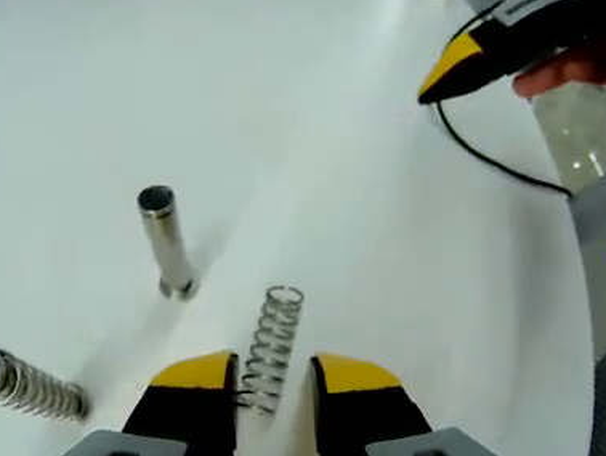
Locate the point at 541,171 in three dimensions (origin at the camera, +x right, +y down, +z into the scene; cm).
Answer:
(21.5, -4.4, 24.8)

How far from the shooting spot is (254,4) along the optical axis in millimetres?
369

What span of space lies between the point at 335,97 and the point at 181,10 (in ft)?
0.806

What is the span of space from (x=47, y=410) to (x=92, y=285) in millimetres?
66

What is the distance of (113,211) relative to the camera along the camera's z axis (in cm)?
15.1

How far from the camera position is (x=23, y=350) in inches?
3.96

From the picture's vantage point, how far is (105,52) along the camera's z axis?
246mm

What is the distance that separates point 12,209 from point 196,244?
0.366 ft

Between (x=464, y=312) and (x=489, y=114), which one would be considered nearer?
(x=464, y=312)

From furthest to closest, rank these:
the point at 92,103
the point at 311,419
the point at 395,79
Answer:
the point at 395,79
the point at 92,103
the point at 311,419

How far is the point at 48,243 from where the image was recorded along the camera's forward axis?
132mm

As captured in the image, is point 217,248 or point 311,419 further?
point 217,248

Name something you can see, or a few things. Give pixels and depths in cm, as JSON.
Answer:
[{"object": "loose spring", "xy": [273, 349], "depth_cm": 12.9}, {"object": "bare pin", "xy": [164, 238], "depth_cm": 10.0}]

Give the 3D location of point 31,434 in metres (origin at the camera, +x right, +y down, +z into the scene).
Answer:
(-0.101, 0.085, 0.082)

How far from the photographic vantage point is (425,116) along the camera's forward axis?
0.257m

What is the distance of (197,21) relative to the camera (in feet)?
1.014

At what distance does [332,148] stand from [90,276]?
0.510ft

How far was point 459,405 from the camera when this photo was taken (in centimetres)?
12.4
